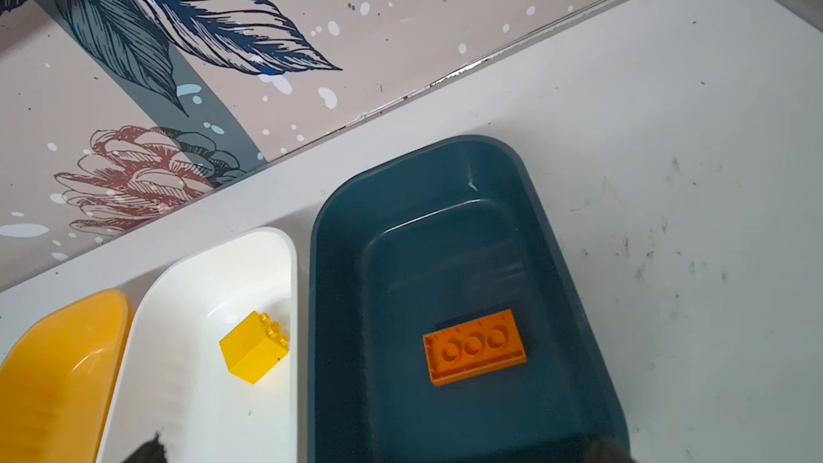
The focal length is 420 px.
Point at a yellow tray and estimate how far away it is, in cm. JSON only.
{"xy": [82, 363], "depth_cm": 45.2}
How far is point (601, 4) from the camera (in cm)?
45.4
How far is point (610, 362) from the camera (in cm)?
25.9
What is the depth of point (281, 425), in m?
0.324
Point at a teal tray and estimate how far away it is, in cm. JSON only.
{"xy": [336, 305], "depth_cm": 31.7}
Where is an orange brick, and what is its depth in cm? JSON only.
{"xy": [473, 347], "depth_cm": 28.6}
